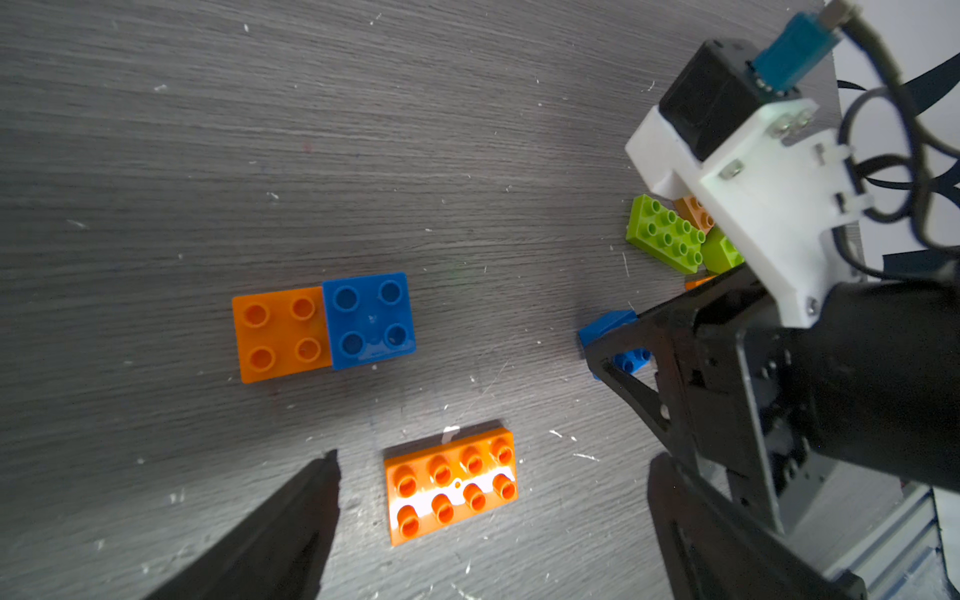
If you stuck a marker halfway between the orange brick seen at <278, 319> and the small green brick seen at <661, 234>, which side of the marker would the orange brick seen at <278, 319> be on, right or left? left
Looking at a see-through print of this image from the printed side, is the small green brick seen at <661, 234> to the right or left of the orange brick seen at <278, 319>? right
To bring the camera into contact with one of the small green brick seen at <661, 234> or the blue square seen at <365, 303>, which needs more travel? the small green brick
